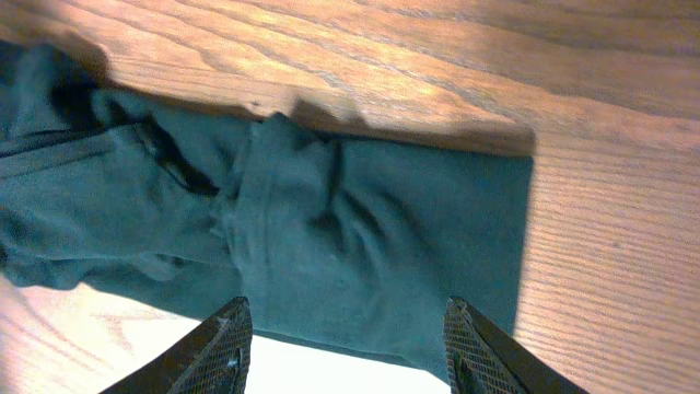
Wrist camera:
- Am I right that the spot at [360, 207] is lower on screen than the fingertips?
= no
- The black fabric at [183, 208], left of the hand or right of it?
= left
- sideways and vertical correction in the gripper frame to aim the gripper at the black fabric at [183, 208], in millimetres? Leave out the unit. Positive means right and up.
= [-116, -41]
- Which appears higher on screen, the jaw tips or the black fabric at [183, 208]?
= the black fabric at [183, 208]
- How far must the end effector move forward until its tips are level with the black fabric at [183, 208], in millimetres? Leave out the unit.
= 151
